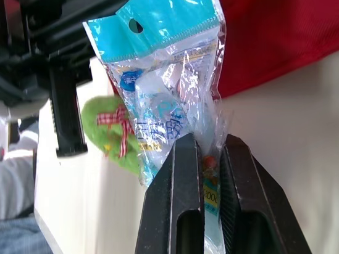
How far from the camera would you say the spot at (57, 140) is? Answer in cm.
13.1 centimetres
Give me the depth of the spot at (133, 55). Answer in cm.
10.3 centimetres
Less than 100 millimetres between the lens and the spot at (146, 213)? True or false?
true
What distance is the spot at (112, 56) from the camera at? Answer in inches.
4.0 inches
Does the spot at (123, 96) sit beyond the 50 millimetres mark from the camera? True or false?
true
